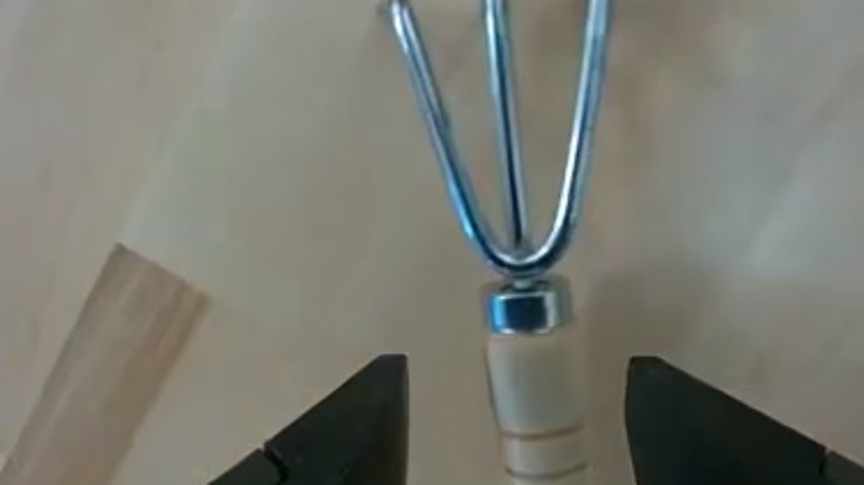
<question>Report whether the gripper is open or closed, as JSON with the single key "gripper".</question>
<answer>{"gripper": "open"}</answer>
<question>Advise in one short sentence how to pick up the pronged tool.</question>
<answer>Close the fingers on the sides of its wooden handle, keeping clear of the metal prongs.</answer>
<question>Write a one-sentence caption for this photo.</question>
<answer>A three-pronged metal tool with a pale wooden handle lies on a wooden surface between two black gripper fingers.</answer>
